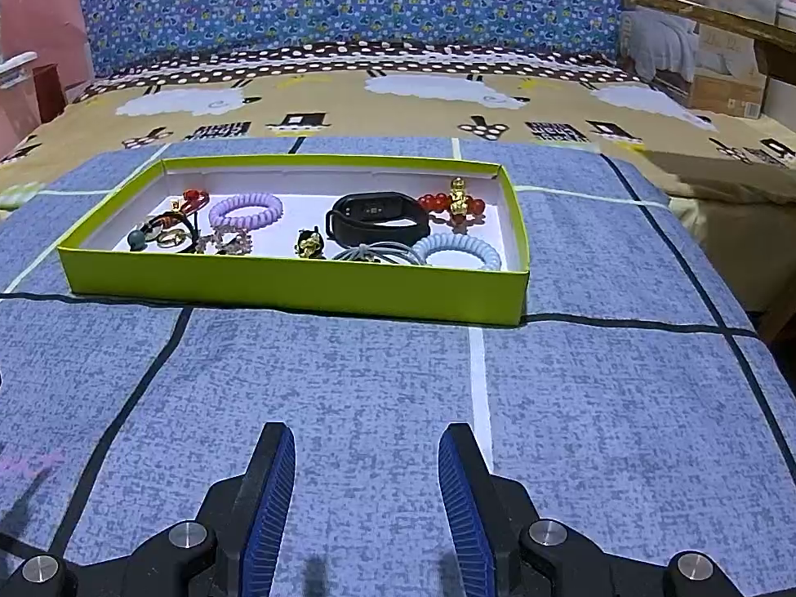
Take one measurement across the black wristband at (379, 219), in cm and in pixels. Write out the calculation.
True span ~ 7.0 cm
Edge pixels: (325, 221), (428, 218)
Span in the image = sqrt((428 - 325)**2 + (221 - 218)**2) = 103 px
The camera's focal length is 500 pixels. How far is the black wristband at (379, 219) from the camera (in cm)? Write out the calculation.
Depth = focal length * true span / span in the image = 500 * 7.0 / 103 = 34.0 cm
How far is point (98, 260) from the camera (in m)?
0.267
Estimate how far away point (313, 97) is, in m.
0.917
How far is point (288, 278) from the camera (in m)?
0.255
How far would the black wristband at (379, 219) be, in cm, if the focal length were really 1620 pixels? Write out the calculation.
Depth = focal length * true span / span in the image = 1620 * 7.0 / 103 = 110.1 cm
